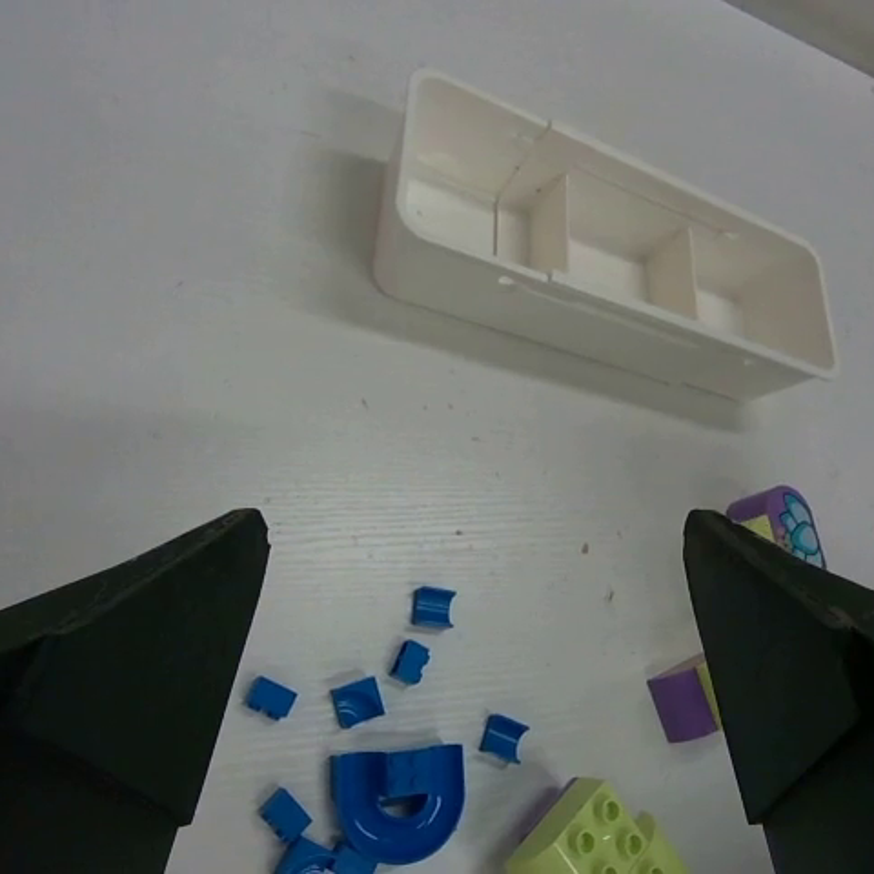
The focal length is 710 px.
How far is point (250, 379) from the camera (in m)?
0.304
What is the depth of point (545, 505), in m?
0.357
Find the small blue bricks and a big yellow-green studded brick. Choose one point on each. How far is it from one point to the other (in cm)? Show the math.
Small blue bricks: at (354, 703), depth ≈ 27.7 cm
Big yellow-green studded brick: at (603, 834), depth ≈ 27.3 cm
Difference across the image ≈ 10.9 cm
Depth difference = 27.7 - 27.3 = 0.4 cm
Distance = √(difference across the image² + depth difference²) = √(10.9² + 0.4²) = 10.9 cm
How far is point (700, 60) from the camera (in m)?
0.572
